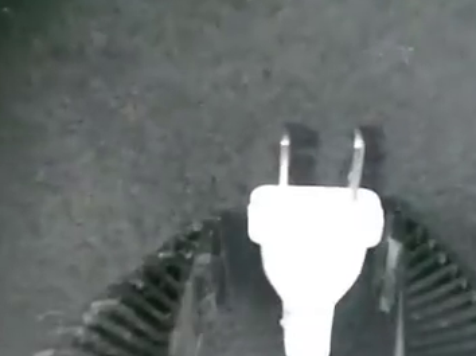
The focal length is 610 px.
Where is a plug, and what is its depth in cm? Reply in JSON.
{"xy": [313, 234], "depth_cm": 10.7}
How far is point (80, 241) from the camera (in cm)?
12.3
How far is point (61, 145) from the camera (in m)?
0.114
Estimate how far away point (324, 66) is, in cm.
10.7
